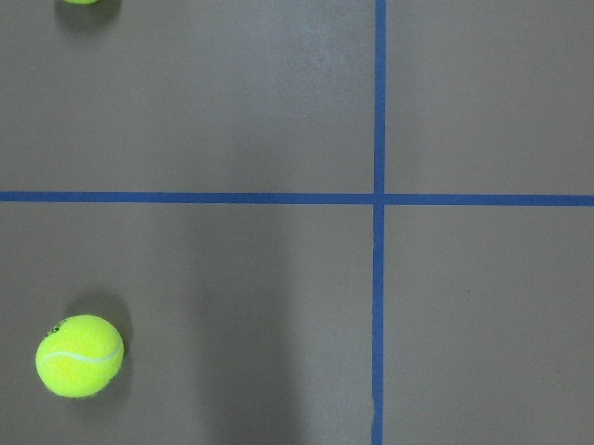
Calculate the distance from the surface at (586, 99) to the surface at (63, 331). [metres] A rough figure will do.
approximately 0.51 m

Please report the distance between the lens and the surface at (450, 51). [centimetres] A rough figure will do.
approximately 40 cm

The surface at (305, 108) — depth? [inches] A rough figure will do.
approximately 16 in

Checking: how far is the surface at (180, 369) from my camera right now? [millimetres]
approximately 404 mm

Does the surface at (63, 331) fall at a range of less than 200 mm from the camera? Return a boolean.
false

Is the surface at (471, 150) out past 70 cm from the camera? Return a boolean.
false

